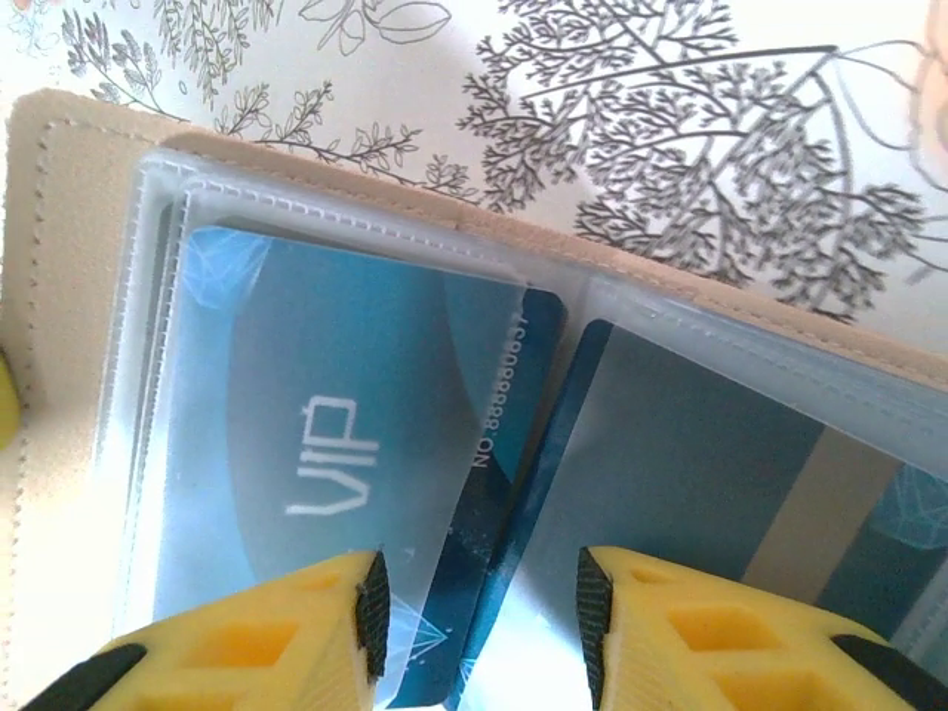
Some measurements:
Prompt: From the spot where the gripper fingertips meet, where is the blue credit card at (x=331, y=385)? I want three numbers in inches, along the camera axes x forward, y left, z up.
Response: (-0.4, 0.9, 1.2)

